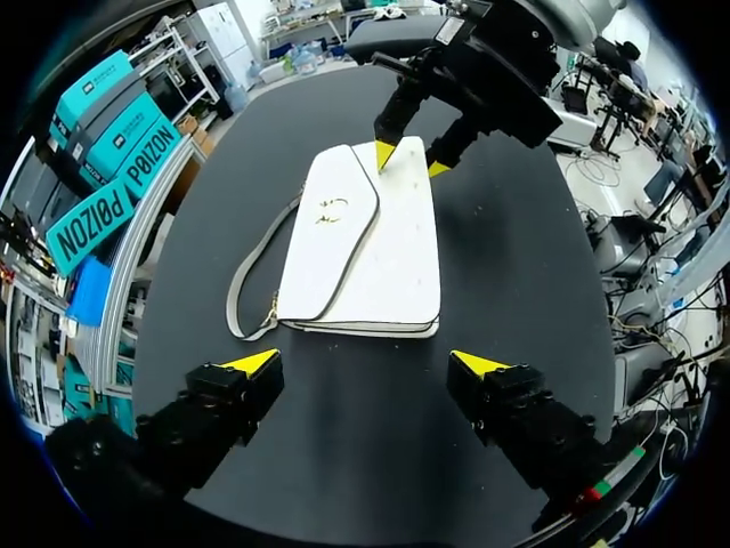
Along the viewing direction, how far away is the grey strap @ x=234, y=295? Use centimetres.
26.5
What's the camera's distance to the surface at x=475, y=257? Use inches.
8.8
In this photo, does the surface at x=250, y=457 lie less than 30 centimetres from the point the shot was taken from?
yes
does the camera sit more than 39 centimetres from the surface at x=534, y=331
no
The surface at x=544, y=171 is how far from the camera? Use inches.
9.8
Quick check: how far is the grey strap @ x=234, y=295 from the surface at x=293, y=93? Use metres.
0.567
